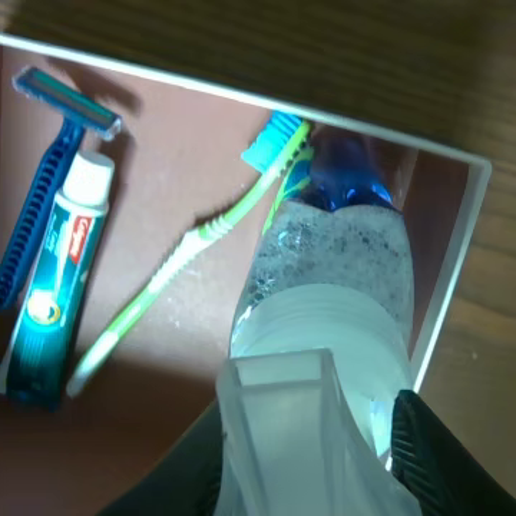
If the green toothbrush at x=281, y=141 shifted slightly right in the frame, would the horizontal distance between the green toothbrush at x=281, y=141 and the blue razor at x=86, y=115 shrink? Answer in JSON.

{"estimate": "no"}

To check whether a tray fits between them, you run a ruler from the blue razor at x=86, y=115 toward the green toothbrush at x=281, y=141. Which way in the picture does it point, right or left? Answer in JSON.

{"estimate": "right"}

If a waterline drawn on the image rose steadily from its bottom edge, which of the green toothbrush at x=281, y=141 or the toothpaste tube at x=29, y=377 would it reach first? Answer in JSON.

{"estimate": "the toothpaste tube"}

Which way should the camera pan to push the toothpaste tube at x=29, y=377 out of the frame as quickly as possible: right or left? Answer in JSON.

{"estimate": "right"}

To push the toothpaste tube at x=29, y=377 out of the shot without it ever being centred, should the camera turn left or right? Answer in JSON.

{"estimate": "right"}

